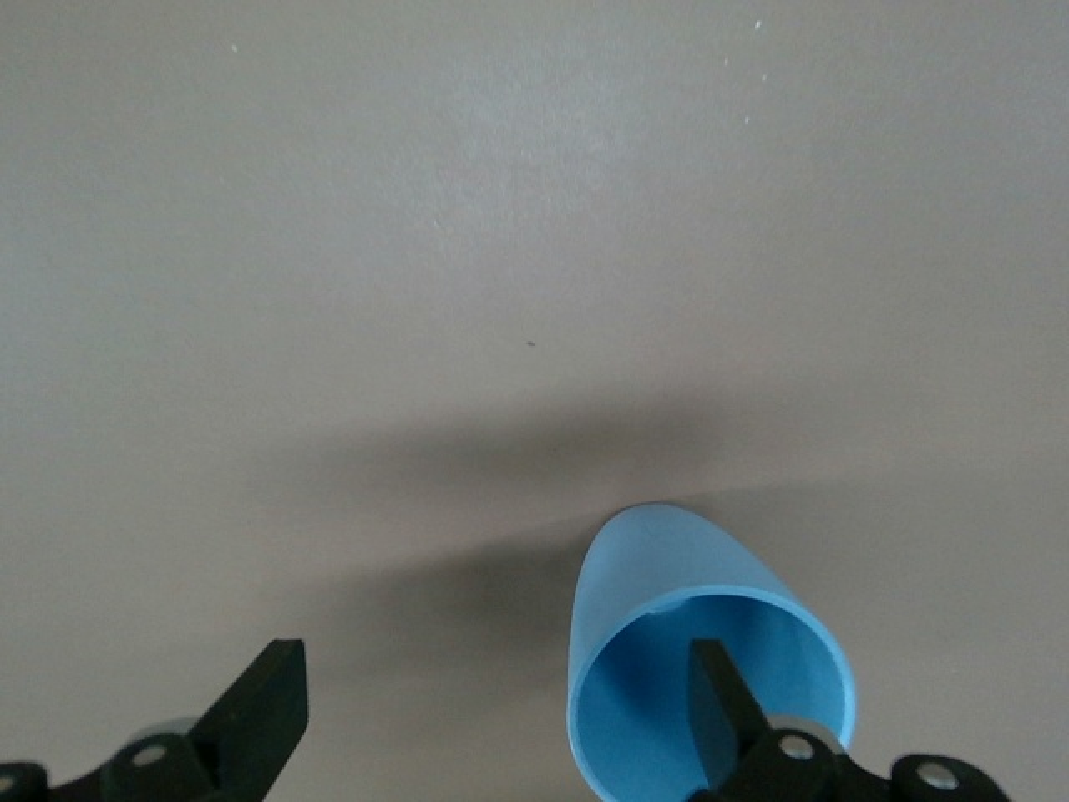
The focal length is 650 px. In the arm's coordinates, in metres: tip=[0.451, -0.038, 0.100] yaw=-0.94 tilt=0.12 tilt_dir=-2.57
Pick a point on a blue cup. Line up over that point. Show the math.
Blue cup: at (665, 580)
Where the gripper would land: (516, 508)
Gap right in the picture ≈ 0.046 m
Gap up in the picture ≈ 0.009 m (measured in the arm's xy plane; from this camera angle, the point appears below the landing spot)
Picture right, in the arm's axes = (cos(yaw), sin(yaw)) = (cos(-0.94), sin(-0.94)) = (0.590, -0.808)
Picture up, in the arm's axes = (-sin(yaw), cos(yaw)) = (0.808, 0.590)
Move = gap right × picture right + gap up × picture up = 0.046 × (0.590, -0.808) + 0.009 × (0.808, 0.590) = (0.034, -0.032) m
New position = tip + move = (0.451, -0.038) + (0.034, -0.032) = (0.485, -0.070) m
Distance to move = √(0.034² + (-0.032)²) = 0.047 m
Lined up to begin with (within 0.02 m)? 0.047 ≥ 0.02, so no
